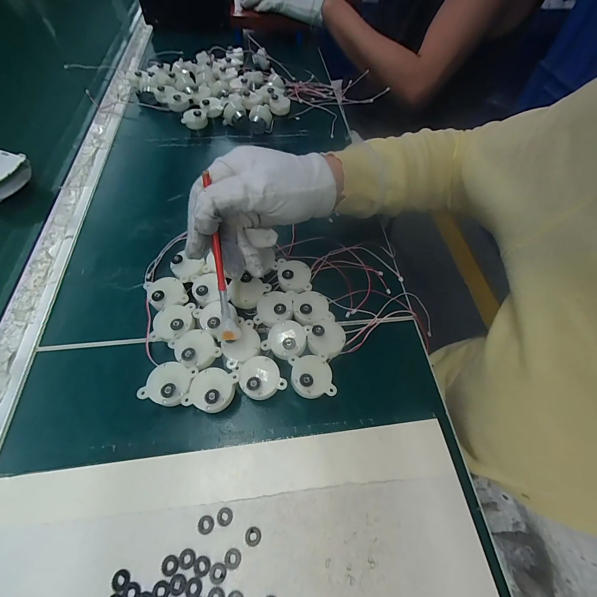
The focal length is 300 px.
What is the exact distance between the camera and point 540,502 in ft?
0.600

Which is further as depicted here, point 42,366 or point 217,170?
point 42,366

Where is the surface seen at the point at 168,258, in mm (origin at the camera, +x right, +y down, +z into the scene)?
(-138, -42, 317)

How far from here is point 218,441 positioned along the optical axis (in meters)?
0.234

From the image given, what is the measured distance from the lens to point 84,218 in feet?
1.142

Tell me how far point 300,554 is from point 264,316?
171 millimetres

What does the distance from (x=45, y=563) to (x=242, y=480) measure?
0.129m

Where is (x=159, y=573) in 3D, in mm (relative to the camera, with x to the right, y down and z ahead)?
(-89, 176, 192)

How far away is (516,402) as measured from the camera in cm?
19.4

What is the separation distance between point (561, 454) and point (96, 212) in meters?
0.472

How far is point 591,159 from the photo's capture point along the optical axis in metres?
0.178

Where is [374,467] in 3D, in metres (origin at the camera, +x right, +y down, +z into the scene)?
(0.058, 0.129, 0.229)

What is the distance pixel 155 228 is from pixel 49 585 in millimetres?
303

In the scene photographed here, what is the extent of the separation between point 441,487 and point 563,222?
7.97 inches

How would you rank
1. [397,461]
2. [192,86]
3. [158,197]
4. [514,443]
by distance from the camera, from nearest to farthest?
1. [514,443]
2. [397,461]
3. [158,197]
4. [192,86]

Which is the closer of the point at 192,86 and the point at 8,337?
the point at 8,337

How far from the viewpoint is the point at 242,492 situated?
0.711 feet

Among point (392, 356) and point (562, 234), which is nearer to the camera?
point (562, 234)

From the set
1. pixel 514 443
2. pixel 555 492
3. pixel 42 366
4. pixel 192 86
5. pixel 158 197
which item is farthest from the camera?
pixel 192 86

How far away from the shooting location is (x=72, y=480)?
8.51 inches

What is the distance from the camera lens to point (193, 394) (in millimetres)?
229

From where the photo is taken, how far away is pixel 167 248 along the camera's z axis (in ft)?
1.041

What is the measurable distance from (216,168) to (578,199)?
23.6cm
